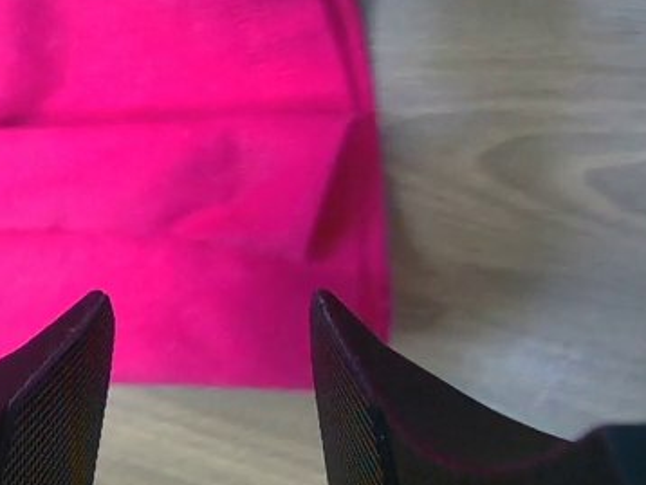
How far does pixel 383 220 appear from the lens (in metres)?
0.18

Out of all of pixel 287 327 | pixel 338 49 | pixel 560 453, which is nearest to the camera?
pixel 560 453

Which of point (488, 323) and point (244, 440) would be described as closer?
point (488, 323)

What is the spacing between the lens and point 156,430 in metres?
0.21

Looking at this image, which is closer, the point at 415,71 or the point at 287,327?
the point at 415,71

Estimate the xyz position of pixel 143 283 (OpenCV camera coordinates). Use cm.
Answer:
(-5.1, 1.2, 19.6)

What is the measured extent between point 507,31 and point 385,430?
0.369ft

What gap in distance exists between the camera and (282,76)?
174 mm

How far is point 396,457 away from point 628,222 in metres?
0.12

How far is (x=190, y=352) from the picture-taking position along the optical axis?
19.8 cm

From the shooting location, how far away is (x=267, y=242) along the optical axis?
0.585 ft

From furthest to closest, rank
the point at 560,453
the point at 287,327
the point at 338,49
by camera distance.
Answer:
the point at 287,327
the point at 338,49
the point at 560,453

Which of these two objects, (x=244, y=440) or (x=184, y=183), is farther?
(x=244, y=440)

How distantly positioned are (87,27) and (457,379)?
5.23 inches

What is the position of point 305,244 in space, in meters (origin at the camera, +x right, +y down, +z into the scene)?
(-0.005, 0.000, 0.175)

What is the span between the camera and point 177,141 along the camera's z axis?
0.18m

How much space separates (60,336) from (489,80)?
110 millimetres

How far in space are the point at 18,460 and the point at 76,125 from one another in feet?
0.40

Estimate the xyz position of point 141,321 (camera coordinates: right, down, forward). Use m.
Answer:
(-0.052, 0.023, 0.198)

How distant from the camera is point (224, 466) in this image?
0.21m

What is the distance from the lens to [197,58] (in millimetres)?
176

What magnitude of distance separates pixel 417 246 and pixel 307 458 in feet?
0.23

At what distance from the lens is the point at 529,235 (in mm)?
174
